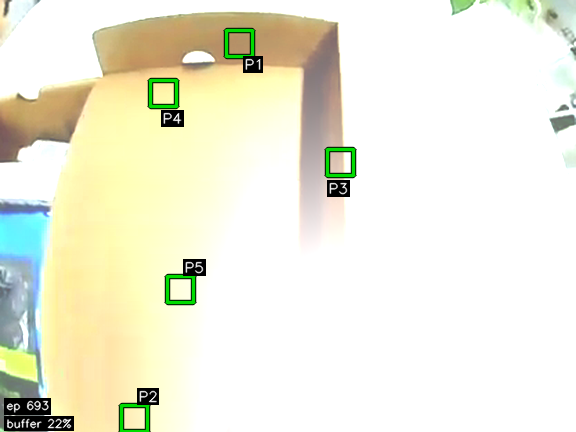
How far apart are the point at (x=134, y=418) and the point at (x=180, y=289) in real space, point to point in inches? About 2.7 inches apart.
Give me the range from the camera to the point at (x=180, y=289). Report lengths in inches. The point at (x=180, y=289) sits about 4.7 inches away.
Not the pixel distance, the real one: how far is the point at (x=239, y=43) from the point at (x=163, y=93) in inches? 2.1 inches
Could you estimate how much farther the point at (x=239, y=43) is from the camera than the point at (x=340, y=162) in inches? 1.4 inches more distance.
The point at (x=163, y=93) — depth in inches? Close to 6.0 inches.
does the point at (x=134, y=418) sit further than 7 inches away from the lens No.
